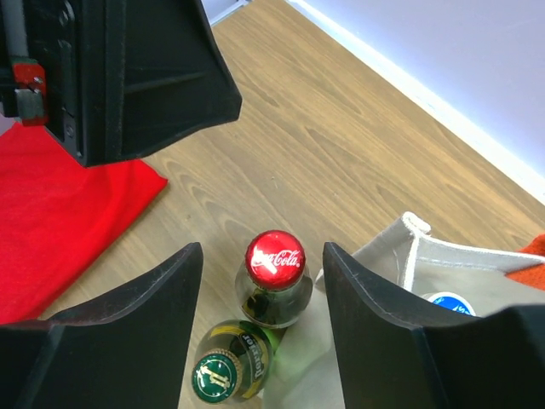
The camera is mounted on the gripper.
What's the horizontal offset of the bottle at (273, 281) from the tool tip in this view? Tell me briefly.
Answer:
Just about 6 mm right.
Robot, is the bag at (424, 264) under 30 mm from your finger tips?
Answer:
No.
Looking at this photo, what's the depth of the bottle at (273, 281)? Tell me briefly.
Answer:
Looks like 145 mm.
